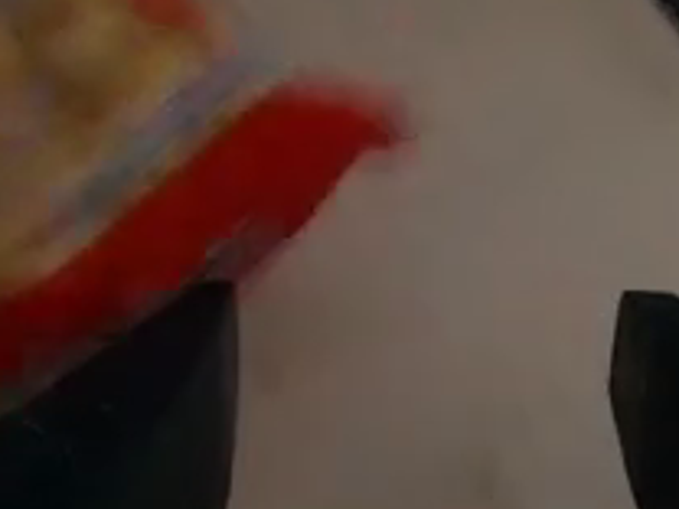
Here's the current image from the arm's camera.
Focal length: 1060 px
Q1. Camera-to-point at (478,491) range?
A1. 133 mm

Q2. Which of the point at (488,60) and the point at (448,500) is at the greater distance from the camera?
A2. the point at (488,60)

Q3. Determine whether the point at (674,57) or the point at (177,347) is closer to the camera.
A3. the point at (177,347)

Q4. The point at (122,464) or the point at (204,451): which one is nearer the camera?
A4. the point at (122,464)

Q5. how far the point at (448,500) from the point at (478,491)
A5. 4 mm

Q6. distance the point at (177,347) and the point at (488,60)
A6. 85 mm

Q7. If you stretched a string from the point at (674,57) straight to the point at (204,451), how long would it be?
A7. 104 mm

